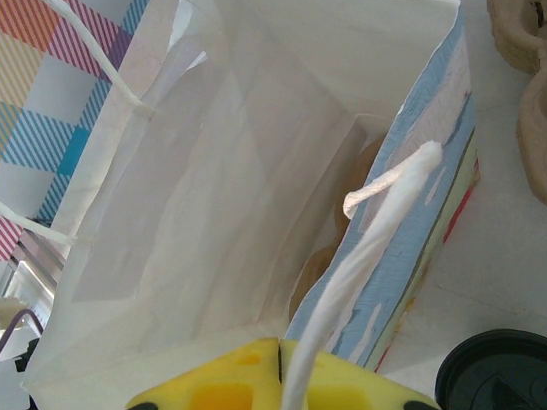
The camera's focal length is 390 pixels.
- the spot at 484,259 camera range: 0.33 m.
- depth of the spot at 455,360: 0.23 m.
- depth offset the spot at 497,239 relative to the spot at 275,133: 0.05 m.
- line length the spot at 455,360 to the spot at 497,239: 0.14 m.
- measured depth of the spot at 524,272: 0.32 m.
- camera depth of the spot at 244,242: 0.30 m.
- camera-to-spot at 508,42 distance: 0.28 m.
- Euclidean distance the spot at 275,133 to the spot at 244,242: 0.09 m.
